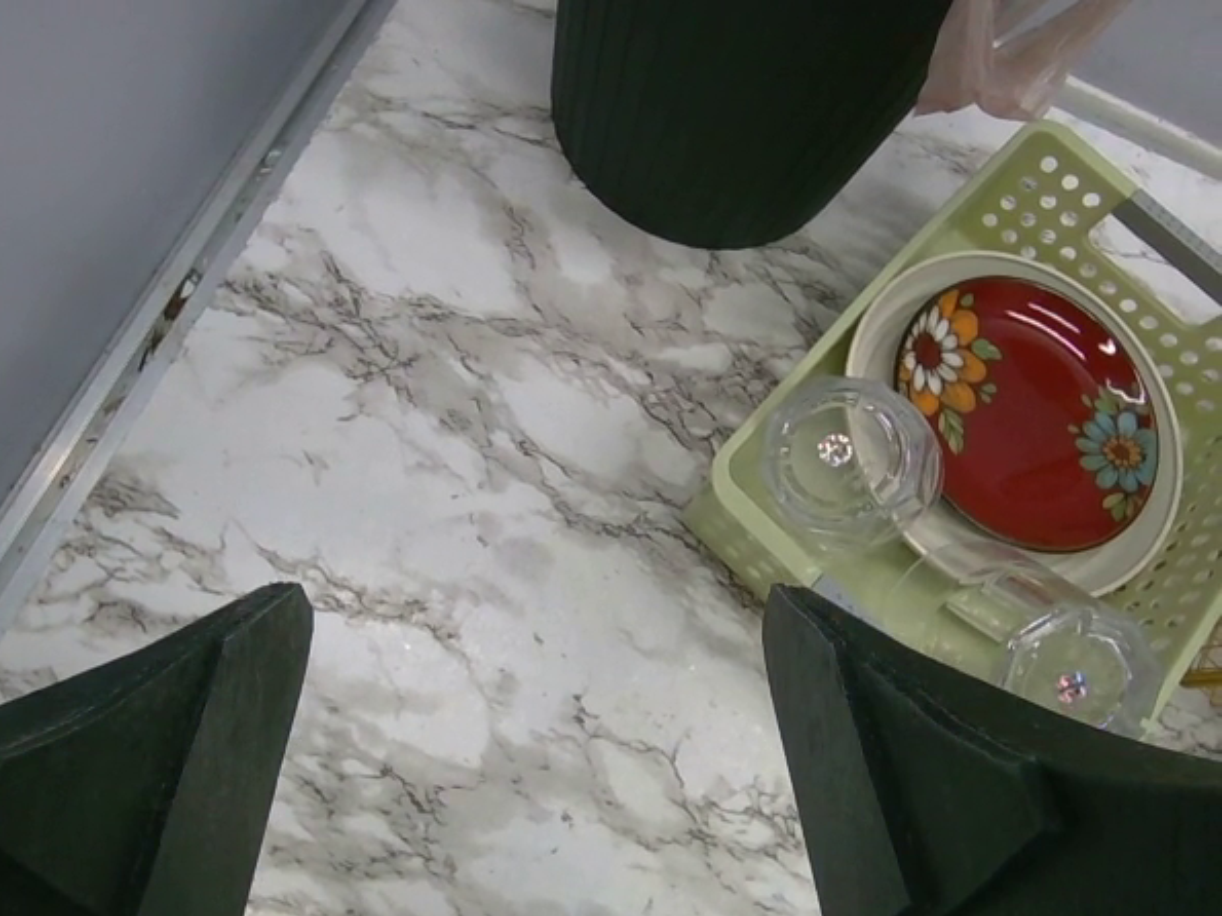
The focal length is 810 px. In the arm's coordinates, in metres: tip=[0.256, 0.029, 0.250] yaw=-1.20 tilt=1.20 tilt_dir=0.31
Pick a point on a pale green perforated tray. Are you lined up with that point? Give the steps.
Pale green perforated tray: at (1046, 189)
Spot straight below the gripper: (473, 706)
Gap right in the picture ≈ 0.302 m
Gap up in the picture ≈ 0.273 m
Picture right, in the arm's axes = (cos(yaw), sin(yaw)) = (cos(-1.20), sin(-1.20)) = (0.362, -0.932)
Picture up, in the arm's axes = (-sin(yaw), cos(yaw)) = (0.932, 0.362)
Move = gap right × picture right + gap up × picture up = 0.302 × (0.362, -0.932) + 0.273 × (0.932, 0.362) = (0.364, -0.183) m
Target = tip + move = (0.256, 0.029) + (0.364, -0.183) = (0.620, -0.154) m
Distance to move = √(0.364² + (-0.183)²) = 0.407 m
Lined up (within 0.02 m)? 0.407 ≥ 0.02, so no
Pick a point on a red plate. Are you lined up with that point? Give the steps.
Red plate: at (1038, 405)
Spot straight below the gripper: (473, 706)
Gap right in the picture ≈ 0.307 m
Gap up in the picture ≈ 0.164 m
Picture right, in the arm's axes = (cos(yaw), sin(yaw)) = (cos(-1.20), sin(-1.20)) = (0.362, -0.932)
Picture up, in the arm's axes = (-sin(yaw), cos(yaw)) = (0.932, 0.362)
Move = gap right × picture right + gap up × picture up = 0.307 × (0.362, -0.932) + 0.164 × (0.932, 0.362) = (0.264, -0.227) m
Target = tip + move = (0.256, 0.029) + (0.264, -0.227) = (0.520, -0.198) m
Distance to move = √(0.264² + (-0.227)²) = 0.348 m
Lined up (within 0.02 m)? 0.348 ≥ 0.02, so no
